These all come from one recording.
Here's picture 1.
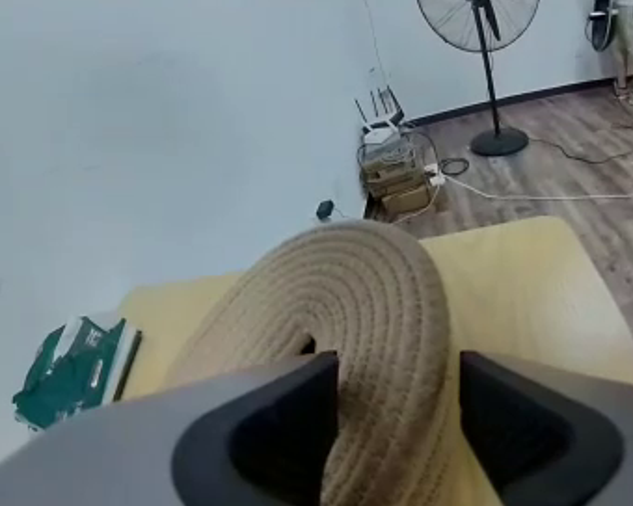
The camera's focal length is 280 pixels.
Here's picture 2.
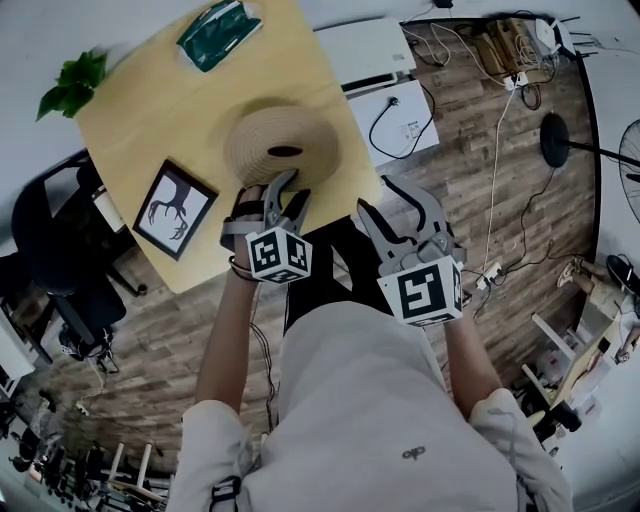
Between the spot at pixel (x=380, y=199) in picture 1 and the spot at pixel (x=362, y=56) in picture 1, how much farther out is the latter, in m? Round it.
0.3 meters

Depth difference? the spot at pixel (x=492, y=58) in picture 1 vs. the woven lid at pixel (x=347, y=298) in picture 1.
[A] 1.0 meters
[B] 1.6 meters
B

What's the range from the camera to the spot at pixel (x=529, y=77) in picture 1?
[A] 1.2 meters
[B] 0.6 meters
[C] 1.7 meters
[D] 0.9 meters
C

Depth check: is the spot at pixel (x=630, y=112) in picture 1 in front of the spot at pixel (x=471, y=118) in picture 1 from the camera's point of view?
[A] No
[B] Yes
B

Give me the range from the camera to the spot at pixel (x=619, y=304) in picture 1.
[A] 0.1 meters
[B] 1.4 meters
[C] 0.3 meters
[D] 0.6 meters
D

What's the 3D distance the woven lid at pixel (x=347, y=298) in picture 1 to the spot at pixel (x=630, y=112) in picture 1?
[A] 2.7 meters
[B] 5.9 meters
A

